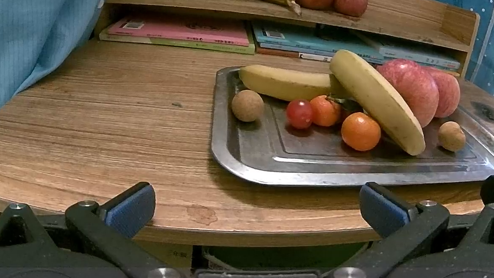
Edge to edge, the red grape at pixel x=299, y=109 spans 2.2 cm.
The camera sees the metal tray at pixel x=266, y=152 at a depth of 22.8 cm.
The segment joining the metal tray at pixel x=266, y=152 and the orange fruit at pixel x=360, y=133 has a length of 7.5 cm.
